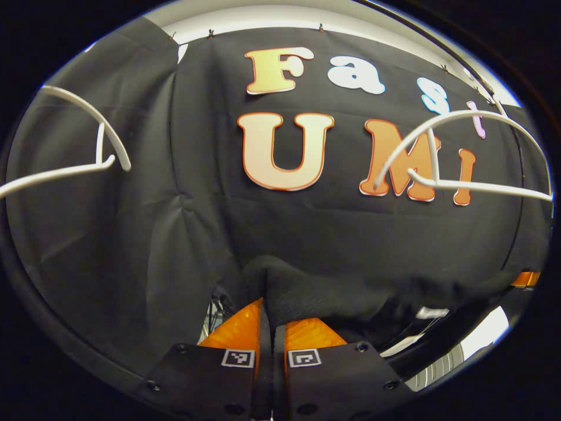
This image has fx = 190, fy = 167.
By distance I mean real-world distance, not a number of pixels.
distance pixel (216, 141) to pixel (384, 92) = 71.1cm
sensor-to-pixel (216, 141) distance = 65.1cm
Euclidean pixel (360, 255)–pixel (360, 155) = 44.8cm
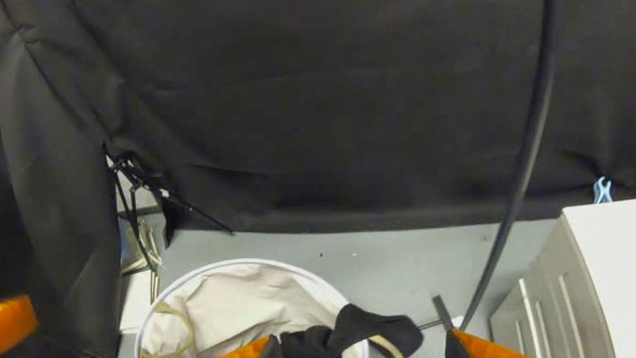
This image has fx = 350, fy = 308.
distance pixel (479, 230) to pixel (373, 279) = 49.6cm
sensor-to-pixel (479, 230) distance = 128.0cm
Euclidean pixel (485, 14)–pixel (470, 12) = 3.7cm
